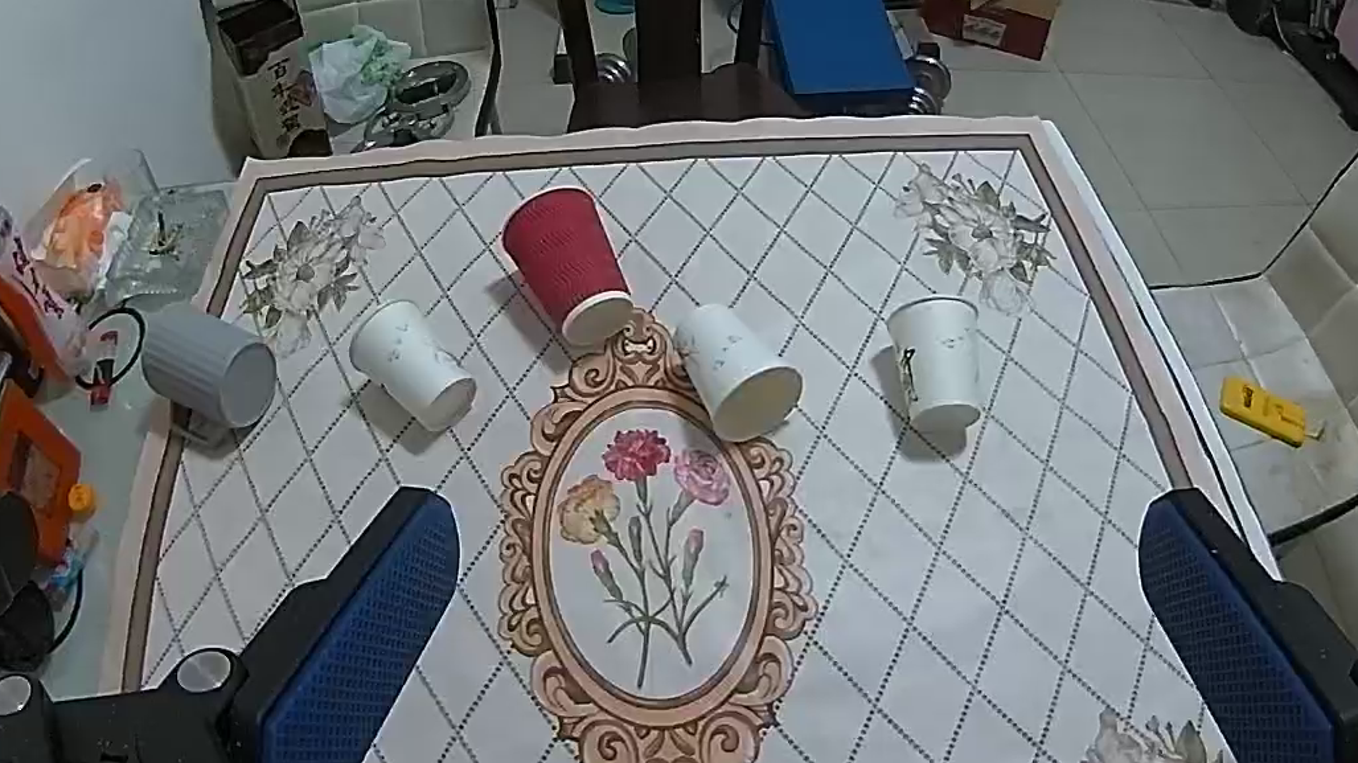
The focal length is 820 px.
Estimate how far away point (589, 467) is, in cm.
57.9
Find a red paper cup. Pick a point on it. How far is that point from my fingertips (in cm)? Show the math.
Where the fingertips would meet: pixel (806, 485), depth ≈ 12.9 cm
Red paper cup: pixel (558, 242), depth ≈ 63.1 cm
Ahead = object depth - fingertip depth = 63.1 - 12.9 = 50.2 cm
Right of the fingertips ≈ -19.3 cm
Down from the fingertips ≈ -5.1 cm
Distance = sqrt(ahead^2 + right^2 + down^2) = sqrt(50.2^2 + (-19.3)^2 + (-5.1)^2) = 54.0 cm
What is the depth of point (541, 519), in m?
0.548
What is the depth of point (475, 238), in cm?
72.1
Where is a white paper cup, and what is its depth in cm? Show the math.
Location: (750, 392)
Edge pixels: (679, 325), (778, 424)
Span in the image = sqrt((778 - 679)^2 + (424 - 325)^2) = 140 px
True span ≈ 10.5 cm
Depth = focal length * true span / span in the image = 820 * 10.5 / 140 = 61.5 cm
